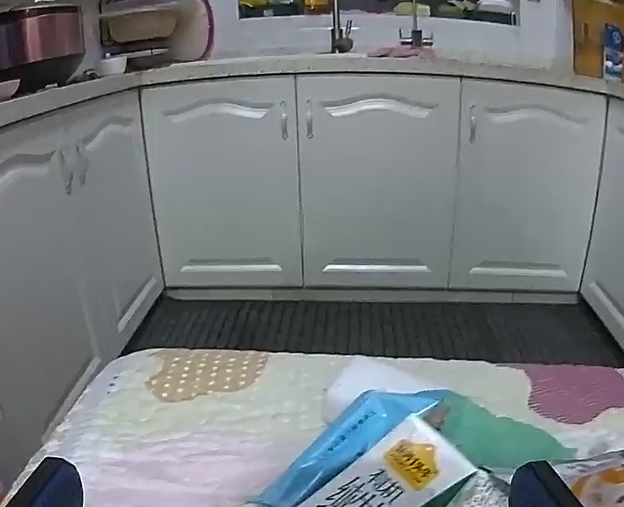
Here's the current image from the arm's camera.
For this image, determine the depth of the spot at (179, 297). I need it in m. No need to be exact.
1.7 metres
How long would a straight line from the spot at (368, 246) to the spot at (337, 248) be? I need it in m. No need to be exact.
0.1 metres
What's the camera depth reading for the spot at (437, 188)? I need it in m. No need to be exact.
1.5 metres
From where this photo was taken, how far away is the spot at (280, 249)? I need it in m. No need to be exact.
1.6 metres
